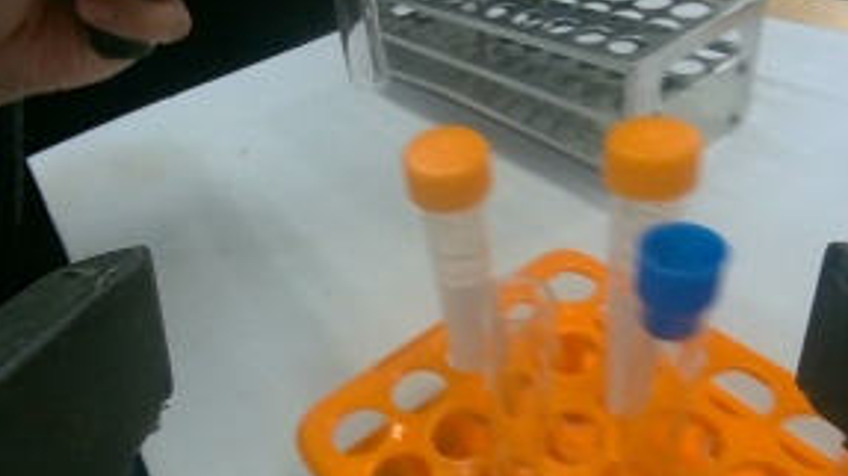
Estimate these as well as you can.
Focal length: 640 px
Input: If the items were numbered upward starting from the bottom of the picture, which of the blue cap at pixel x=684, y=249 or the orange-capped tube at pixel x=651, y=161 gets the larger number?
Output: the orange-capped tube
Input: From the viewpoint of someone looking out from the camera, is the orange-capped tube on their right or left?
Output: right
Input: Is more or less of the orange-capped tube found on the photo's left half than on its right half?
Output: less
